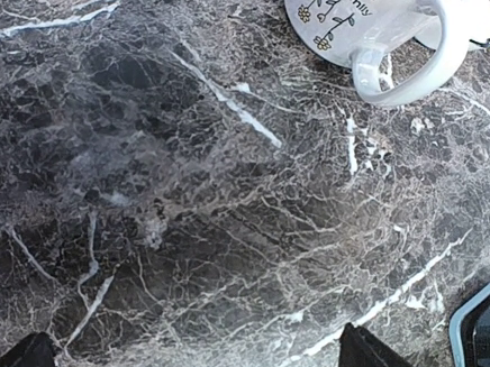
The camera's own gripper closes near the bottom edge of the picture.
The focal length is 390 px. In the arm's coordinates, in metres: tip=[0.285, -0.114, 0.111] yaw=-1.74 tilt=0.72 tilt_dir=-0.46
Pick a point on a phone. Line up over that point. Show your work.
Phone: at (486, 323)
Spot straight below the gripper: (148, 308)
Gap right in the image ~ 0.234 m
Gap up in the image ~ -0.040 m
Image right, in the arm's axes = (cos(yaw), sin(yaw)) = (cos(-1.74), sin(-1.74)) = (-0.168, -0.986)
Image up, in the arm's axes = (-sin(yaw), cos(yaw)) = (0.986, -0.168)
Move = gap right * image right + gap up * image up = 0.234 * (-0.168, -0.986) + (-0.040) * (0.986, -0.168) = (-0.079, -0.224) m
New position = tip + move = (0.285, -0.114) + (-0.079, -0.224) = (0.206, -0.338) m
Distance to move = sqrt((-0.079)**2 + (-0.224)**2) = 0.238 m
Lined up to begin with (within 0.02 m)? 0.238 >= 0.02, so no
